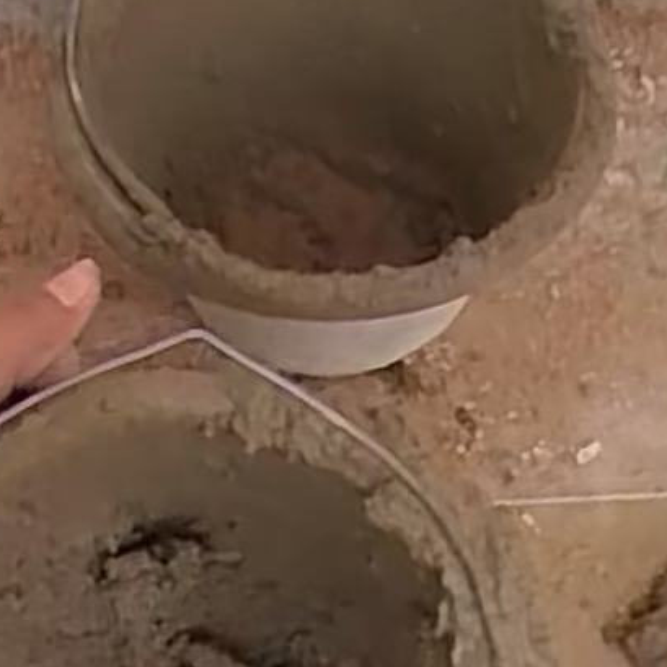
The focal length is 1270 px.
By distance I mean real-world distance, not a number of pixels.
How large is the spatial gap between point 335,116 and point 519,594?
16.14 inches

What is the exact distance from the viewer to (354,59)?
2.394ft

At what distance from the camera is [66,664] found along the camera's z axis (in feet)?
1.75

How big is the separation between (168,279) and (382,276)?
89mm

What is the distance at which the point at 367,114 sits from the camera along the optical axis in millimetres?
767

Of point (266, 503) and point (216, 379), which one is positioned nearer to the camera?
point (216, 379)

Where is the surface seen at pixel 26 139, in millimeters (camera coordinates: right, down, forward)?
(-196, -124, 805)

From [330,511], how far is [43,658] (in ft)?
0.43

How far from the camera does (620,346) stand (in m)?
0.71

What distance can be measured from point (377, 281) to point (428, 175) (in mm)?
302

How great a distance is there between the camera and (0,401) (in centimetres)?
41.4

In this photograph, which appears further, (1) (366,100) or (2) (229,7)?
(1) (366,100)

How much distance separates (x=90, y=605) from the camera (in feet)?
1.74

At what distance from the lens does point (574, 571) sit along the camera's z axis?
64.5 cm

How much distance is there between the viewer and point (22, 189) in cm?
78.1

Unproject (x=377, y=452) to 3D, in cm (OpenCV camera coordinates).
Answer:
(1.4, 3.9, 41.5)

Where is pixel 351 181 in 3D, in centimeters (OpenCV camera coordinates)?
(1.1, -9.1, 75.9)

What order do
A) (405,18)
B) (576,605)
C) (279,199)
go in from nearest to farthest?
(576,605) < (405,18) < (279,199)

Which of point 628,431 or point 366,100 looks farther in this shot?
point 366,100

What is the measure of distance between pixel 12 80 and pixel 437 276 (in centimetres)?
43.1

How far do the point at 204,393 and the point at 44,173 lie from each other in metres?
0.41

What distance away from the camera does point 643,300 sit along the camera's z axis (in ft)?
2.39

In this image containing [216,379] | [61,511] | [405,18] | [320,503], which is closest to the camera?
[216,379]
